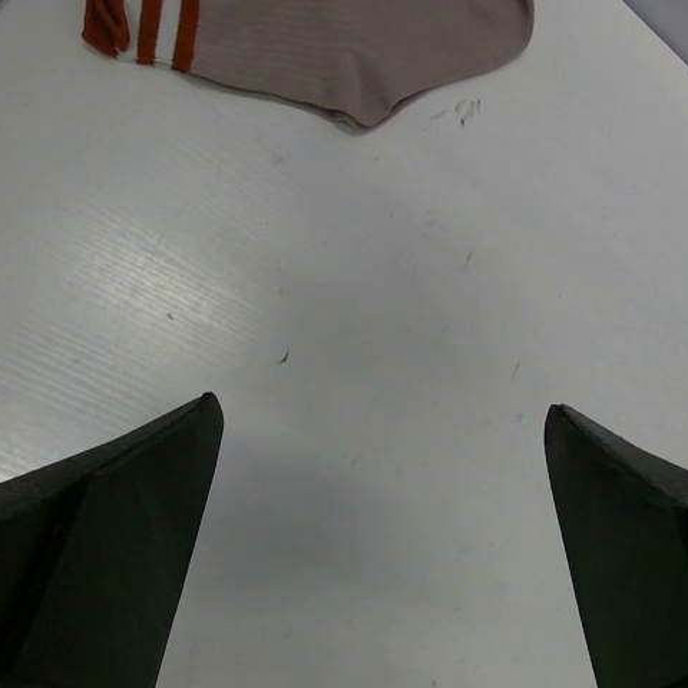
(1) the tan sock less than 10 centimeters from the end effector fingertips
Reply YES or NO.
Solution: NO
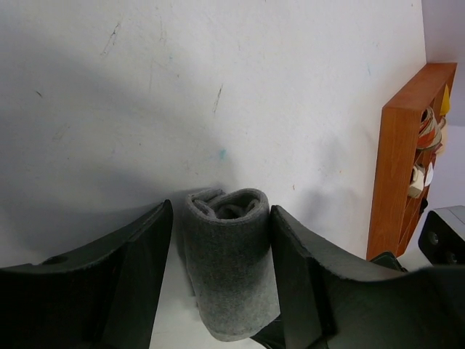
(2) the soft grey knit sock less than 0.9 centimeters from the end effector fingertips
Reply YES or NO.
Solution: NO
